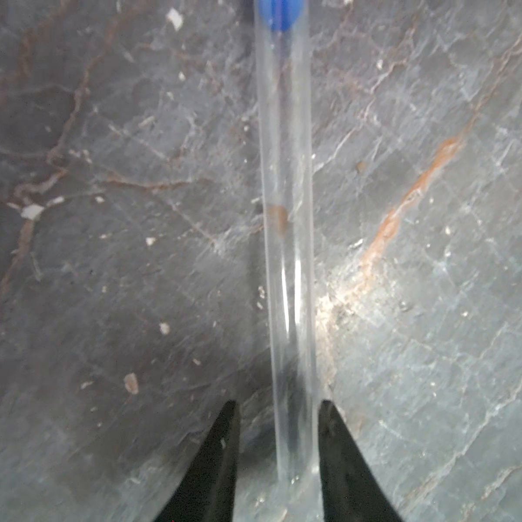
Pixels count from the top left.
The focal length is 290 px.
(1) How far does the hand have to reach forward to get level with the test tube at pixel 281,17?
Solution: About 45 millimetres
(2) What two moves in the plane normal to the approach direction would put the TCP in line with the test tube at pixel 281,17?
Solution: 2 millimetres to the right; 108 millimetres up
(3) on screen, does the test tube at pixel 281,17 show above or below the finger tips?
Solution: Above
